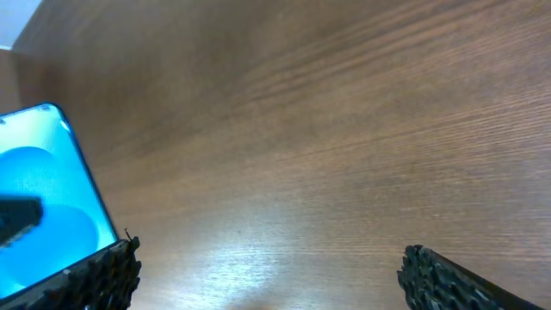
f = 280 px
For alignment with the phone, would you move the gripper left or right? Left
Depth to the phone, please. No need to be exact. 20 cm
